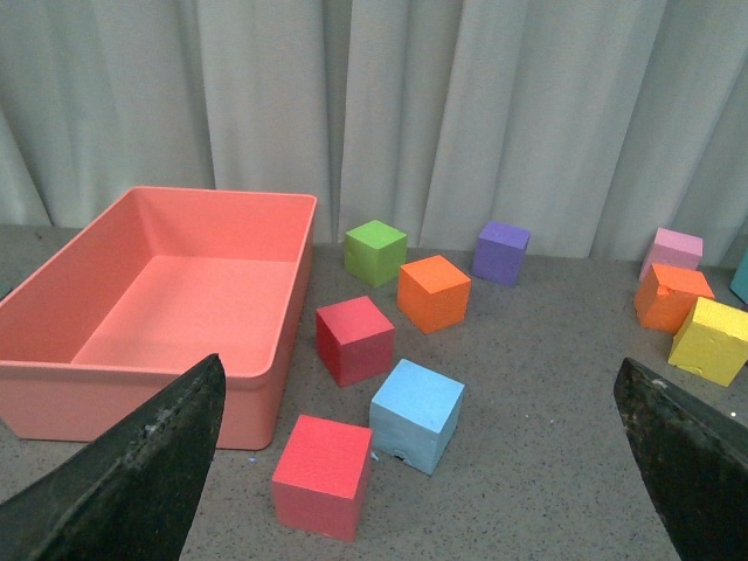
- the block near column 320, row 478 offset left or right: left: 4.6 cm
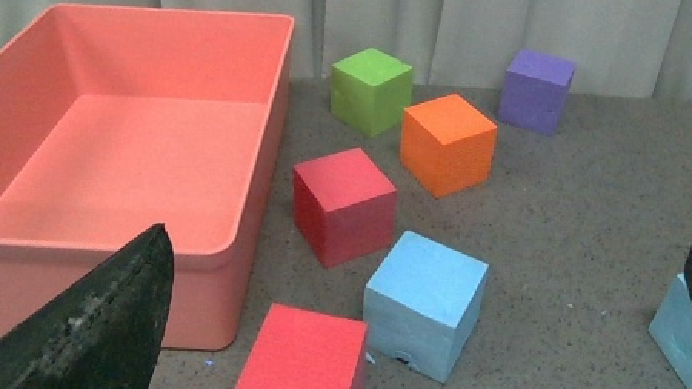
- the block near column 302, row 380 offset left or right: left: 4.5 cm
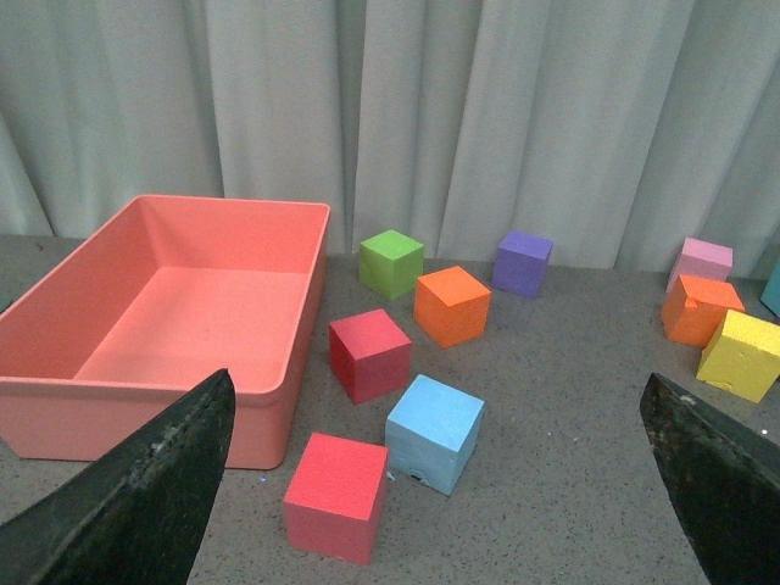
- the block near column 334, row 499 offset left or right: left: 4.6 cm
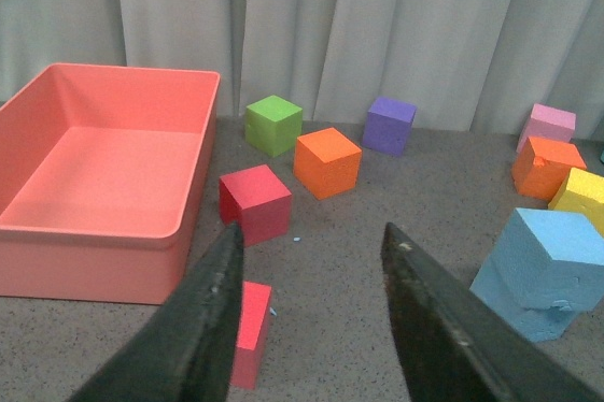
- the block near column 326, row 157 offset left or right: right: 6.3 cm
